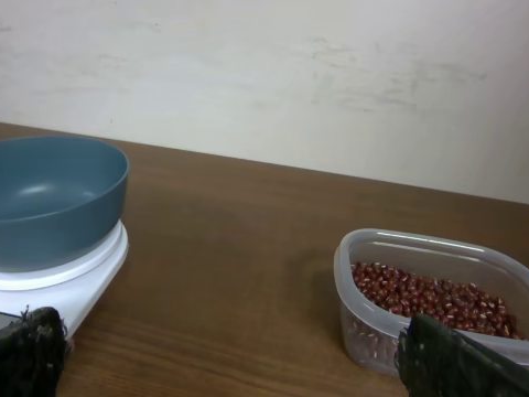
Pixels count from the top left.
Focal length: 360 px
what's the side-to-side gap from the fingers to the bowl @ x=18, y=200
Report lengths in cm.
23.0 centimetres to the left, roughly.
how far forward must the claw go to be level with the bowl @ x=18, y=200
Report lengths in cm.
About 26.2 centimetres, forward only.
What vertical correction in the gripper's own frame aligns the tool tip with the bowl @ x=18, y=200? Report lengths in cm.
Shift 8.5 centimetres down.
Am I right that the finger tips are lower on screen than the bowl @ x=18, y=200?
Yes.
